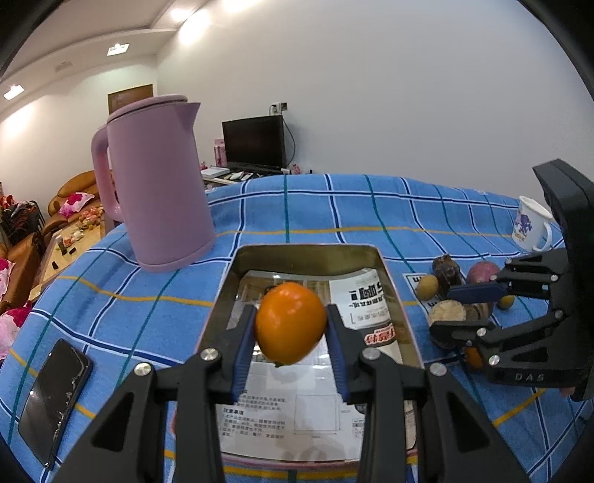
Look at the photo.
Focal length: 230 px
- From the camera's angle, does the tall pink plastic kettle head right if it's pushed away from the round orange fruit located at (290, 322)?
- No.
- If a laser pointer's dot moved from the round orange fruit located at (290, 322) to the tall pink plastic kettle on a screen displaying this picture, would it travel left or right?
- Left.
